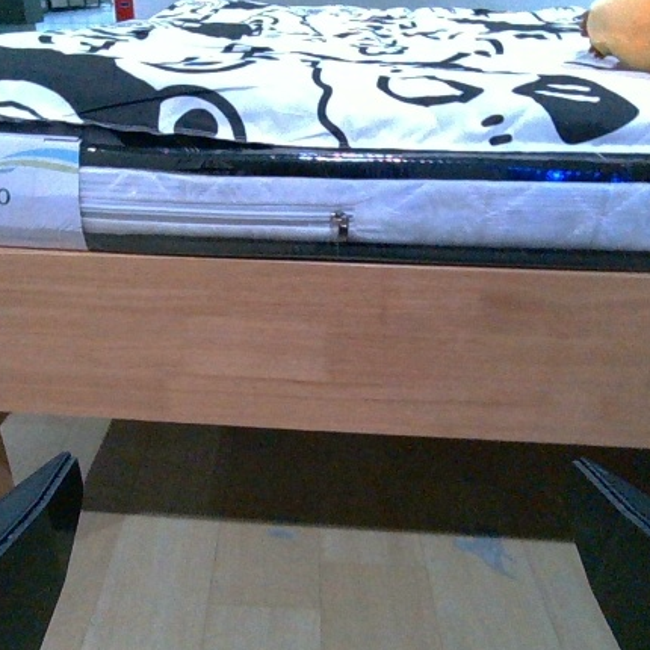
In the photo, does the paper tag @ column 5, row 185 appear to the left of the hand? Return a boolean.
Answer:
True
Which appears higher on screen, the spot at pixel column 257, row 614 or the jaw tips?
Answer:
The jaw tips
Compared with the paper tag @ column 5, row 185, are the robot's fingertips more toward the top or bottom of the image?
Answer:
Bottom
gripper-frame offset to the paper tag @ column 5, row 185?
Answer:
Left 20.2 cm, down 4.6 cm, forward 37.3 cm
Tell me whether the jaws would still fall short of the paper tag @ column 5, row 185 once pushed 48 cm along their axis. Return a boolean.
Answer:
False
